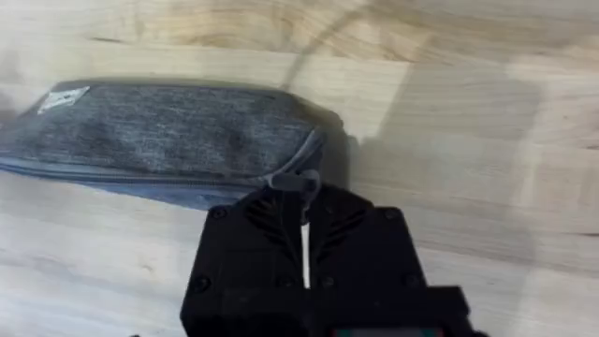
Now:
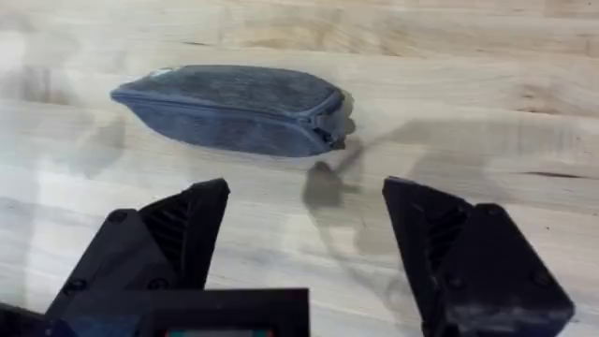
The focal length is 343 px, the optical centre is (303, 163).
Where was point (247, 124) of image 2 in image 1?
[180, 199]
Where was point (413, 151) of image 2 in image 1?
[426, 199]
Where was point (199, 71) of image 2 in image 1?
[101, 111]
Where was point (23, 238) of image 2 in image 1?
out of view
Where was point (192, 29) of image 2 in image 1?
[96, 17]
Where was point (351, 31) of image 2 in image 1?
[335, 20]
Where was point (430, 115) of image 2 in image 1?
[454, 151]
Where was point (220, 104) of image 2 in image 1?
[133, 176]
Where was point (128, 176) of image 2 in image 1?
[59, 216]
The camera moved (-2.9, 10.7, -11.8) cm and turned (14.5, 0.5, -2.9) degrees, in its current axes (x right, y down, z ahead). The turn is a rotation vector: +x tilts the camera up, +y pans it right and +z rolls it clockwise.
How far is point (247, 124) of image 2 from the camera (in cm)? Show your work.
In image 1: (180, 199)
Lens distortion: small
Corrected for the turn = (180, 199) rotated by (-14.5, -0.5, 2.9) degrees = (165, 284)
Parallax in y = 284 − 124 = 160 px
Pixels from centre = 284 − 163 = 121 px
Depth = (focal length × move down − pixels from centre × move ahead) ÷ parallax = (343 × 10.7 − 121 × (-11.8)) ÷ 160 = (3670.1 − (-1427.8)) ÷ 160 = 5097.9 ÷ 160 = 31.9 cm
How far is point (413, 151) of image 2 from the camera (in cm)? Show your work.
In image 1: (426, 199)
Lens distortion: small
Corrected for the turn = (426, 199) rotated by (-14.5, -0.5, 2.9) degrees = (426, 298)
Parallax in y = 298 − 151 = 147 px
Pixels from centre = 298 − 163 = 135 px
Depth = (focal length × move down − pixels from centre × move ahead) ÷ parallax = (343 × 10.7 − 135 × (-11.8)) ÷ 147 = (3670.1 − (-1593)) ÷ 147 = 5263.1 ÷ 147 = 35.8 cm
